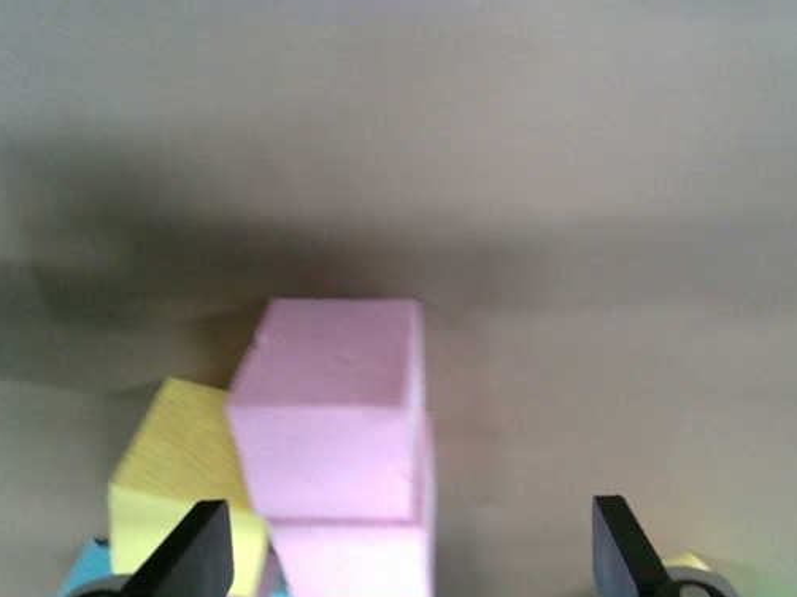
Relative to my fingertips, how far to the side is the yellow block located at x=173, y=478? [inches]
=> Left: 3.8in.
Relative to my fingertips, how far to the side is the pink block located at x=332, y=415? [inches]
=> Left: 1.1in.
Determine if the end effector, advanced 1in along its pointing direction, would still be short of the yellow block located at x=173, y=478.
=> Yes.
How far ahead of your fingertips is the pink block located at x=332, y=415, counting only the way the gripper faces? [inches]
=> Approximately 1.5in.
